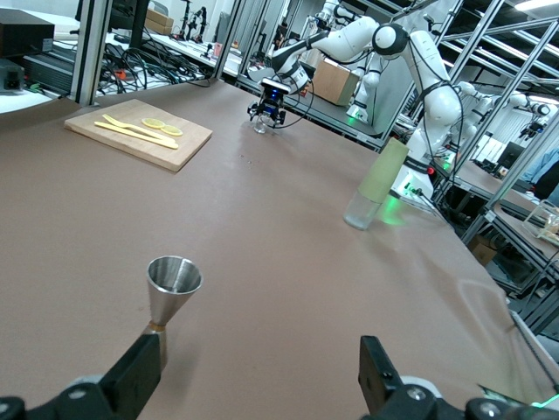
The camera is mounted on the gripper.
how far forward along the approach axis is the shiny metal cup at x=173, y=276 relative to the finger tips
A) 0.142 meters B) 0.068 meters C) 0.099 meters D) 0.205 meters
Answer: A
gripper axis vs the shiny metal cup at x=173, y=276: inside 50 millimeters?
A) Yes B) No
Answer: B
